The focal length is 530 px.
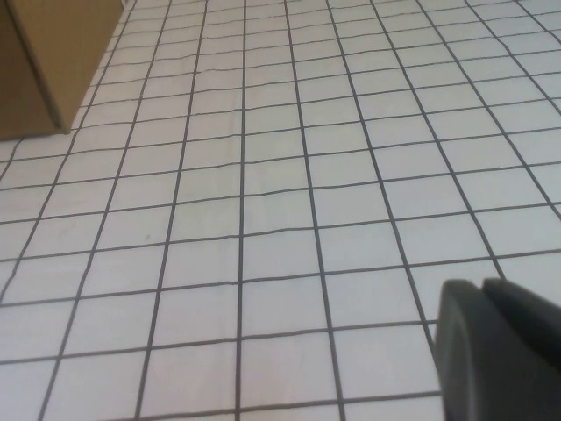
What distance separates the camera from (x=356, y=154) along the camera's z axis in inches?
15.14

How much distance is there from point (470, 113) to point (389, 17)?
199mm

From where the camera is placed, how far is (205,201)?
36.5cm

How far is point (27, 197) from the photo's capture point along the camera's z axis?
39.3 centimetres

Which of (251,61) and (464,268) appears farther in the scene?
(251,61)

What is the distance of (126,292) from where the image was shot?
312 mm

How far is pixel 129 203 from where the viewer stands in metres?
0.38

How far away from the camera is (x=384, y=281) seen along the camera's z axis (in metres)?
0.29

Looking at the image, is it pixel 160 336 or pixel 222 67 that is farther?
pixel 222 67

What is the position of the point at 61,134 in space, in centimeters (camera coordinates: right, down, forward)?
(-18.0, -7.0, 45.5)

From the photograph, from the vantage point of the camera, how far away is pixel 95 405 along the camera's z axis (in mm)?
259

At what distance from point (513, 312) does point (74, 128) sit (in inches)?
17.01

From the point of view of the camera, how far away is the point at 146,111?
1.533 feet

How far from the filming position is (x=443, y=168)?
0.36 m

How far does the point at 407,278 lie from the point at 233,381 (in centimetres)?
11.0

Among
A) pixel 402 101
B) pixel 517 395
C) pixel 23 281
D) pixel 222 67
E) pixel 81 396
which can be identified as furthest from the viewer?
pixel 222 67

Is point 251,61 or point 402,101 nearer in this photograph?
point 402,101

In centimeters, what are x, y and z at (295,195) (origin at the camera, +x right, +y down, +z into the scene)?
(1.5, -1.4, 35.9)

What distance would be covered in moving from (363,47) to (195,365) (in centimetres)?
36.3

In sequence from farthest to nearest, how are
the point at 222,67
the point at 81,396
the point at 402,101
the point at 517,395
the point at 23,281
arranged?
the point at 222,67 → the point at 402,101 → the point at 23,281 → the point at 81,396 → the point at 517,395

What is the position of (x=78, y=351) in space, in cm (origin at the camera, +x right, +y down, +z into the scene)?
(-10.4, 7.2, 28.4)

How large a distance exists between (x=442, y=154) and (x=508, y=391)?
1.057 feet

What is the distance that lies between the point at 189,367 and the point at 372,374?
9.1 cm
